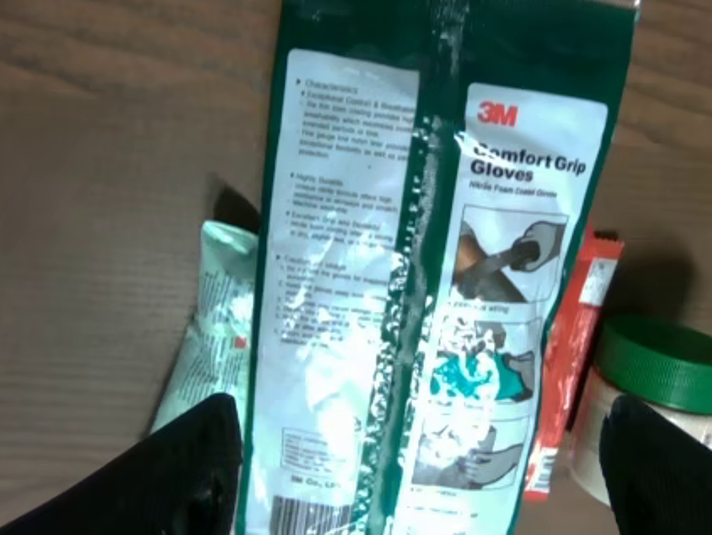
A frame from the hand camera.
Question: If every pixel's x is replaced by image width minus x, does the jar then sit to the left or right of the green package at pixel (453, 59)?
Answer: left

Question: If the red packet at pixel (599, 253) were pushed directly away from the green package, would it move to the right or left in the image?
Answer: right

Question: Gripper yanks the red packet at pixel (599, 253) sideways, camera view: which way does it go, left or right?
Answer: left

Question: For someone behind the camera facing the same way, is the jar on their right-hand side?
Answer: yes

